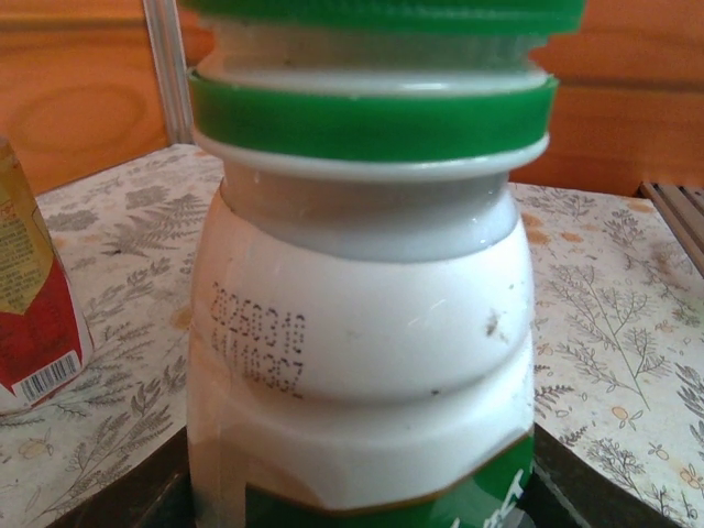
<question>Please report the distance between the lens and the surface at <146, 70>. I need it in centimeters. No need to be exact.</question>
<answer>69 centimeters</answer>
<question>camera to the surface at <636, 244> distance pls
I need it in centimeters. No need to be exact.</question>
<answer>42 centimeters</answer>
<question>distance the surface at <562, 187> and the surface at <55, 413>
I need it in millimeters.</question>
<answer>620 millimeters</answer>
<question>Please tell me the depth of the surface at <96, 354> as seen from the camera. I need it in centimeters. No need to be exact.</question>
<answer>28 centimeters</answer>
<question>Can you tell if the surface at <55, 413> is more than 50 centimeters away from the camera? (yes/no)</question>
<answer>No</answer>
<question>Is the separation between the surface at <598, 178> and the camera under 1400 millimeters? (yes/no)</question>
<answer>Yes</answer>
